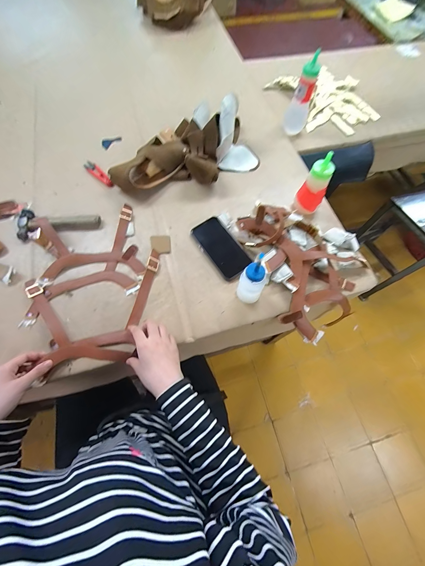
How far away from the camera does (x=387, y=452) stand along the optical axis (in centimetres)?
105.1

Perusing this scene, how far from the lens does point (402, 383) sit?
115.2 cm

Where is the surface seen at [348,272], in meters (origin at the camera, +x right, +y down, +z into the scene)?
(0.308, -0.024, 0.546)

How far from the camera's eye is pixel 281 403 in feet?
3.598

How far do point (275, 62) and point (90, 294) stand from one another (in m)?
1.064

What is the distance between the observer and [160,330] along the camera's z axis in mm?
462

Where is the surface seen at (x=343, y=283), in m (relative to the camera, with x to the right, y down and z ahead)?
(0.285, 0.001, 0.526)

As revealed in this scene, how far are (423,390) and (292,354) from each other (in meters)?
0.631

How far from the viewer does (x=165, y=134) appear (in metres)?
0.701

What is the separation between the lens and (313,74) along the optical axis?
625 mm

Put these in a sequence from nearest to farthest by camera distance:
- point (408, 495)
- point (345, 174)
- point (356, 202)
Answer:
1. point (345, 174)
2. point (408, 495)
3. point (356, 202)

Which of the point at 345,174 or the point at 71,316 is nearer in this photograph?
the point at 71,316

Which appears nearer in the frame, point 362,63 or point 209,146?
point 209,146

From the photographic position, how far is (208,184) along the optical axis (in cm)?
62.5

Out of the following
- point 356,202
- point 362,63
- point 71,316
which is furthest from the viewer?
point 356,202

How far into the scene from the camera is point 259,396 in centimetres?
109.4

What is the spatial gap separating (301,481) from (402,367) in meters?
0.712

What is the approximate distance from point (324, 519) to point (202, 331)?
1.063 metres

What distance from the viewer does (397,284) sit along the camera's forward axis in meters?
1.320

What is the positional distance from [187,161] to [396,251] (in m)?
1.368

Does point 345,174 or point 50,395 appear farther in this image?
point 345,174

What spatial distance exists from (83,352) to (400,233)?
5.295 ft

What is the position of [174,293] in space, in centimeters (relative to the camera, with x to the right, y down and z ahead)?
(-8.4, 2.2, 53.2)
